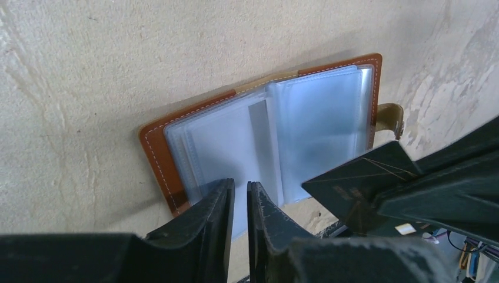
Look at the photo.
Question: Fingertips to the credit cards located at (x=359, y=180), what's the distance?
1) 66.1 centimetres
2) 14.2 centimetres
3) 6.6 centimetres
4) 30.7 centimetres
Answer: 3) 6.6 centimetres

